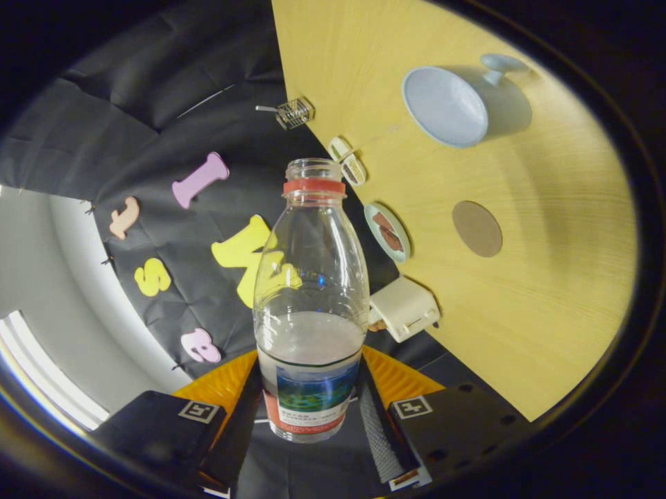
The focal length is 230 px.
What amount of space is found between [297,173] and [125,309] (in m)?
2.027

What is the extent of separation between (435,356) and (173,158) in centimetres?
167.8

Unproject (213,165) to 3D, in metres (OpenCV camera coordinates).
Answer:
(-0.502, -0.427, 0.822)

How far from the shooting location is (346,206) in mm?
824

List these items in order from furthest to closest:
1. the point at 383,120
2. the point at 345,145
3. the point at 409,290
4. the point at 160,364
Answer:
the point at 160,364, the point at 409,290, the point at 345,145, the point at 383,120

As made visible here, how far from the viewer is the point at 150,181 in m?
0.839

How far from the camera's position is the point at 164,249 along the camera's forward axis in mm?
908

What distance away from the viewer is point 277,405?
3.61 inches

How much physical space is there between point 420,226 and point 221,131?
939 millimetres

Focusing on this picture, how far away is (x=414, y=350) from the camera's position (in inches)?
35.59

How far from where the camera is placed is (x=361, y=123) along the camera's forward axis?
1.341ft

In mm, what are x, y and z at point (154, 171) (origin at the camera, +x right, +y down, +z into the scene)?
(-890, -480, 830)

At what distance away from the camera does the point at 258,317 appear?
96 mm

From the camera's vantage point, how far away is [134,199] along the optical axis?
0.855 metres

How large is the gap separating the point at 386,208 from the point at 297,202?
49.0cm

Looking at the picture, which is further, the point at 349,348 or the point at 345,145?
the point at 345,145

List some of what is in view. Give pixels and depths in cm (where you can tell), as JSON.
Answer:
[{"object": "small wire basket", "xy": [293, 113]}, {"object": "clear plastic bottle", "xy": [311, 290]}, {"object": "light ceiling", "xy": [35, 290]}, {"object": "round brown coaster", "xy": [477, 228], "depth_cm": 28.4}, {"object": "round dish", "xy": [388, 232], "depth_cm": 60.1}, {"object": "cream box", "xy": [404, 308], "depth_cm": 56.1}]
